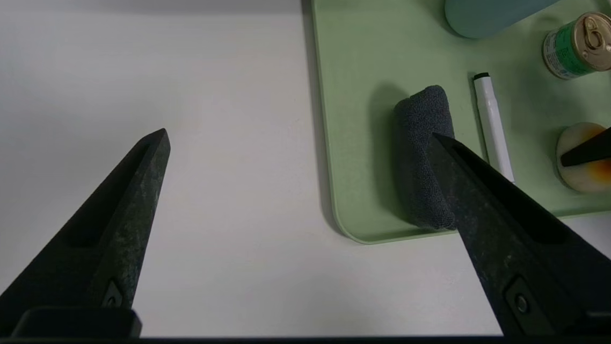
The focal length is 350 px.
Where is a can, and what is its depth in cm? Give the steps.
Pixel: (569, 51)
Opposite edges: (574, 20), (586, 74)
Apparent size = √((586 - 574)² + (74 - 20)²) = 55 px
True size ≈ 6.0 cm
Distance from the camera = focal length × true size / apparent size = 350 × 6.0 / 55 = 38.2 cm
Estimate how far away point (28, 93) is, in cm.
27.6
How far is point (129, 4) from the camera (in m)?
0.30
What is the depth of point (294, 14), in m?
0.34
